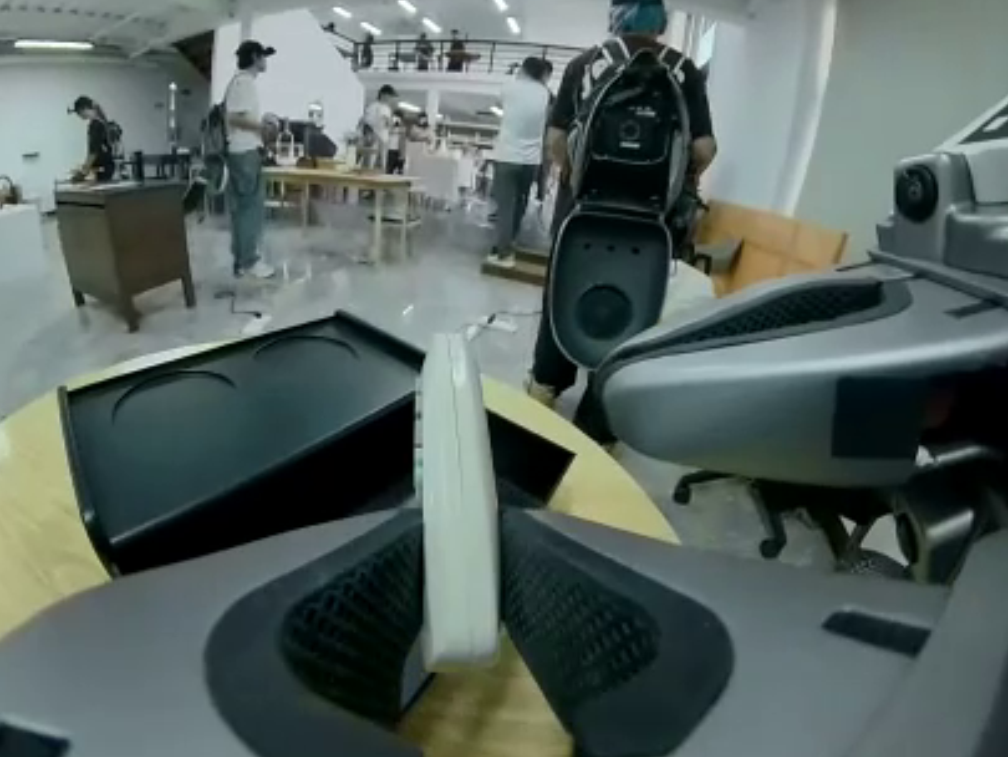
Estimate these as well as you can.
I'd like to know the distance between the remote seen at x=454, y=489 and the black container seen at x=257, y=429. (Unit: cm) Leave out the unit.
16.6
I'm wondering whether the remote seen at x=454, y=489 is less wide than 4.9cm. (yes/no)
Yes
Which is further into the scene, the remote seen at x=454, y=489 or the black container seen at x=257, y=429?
black container
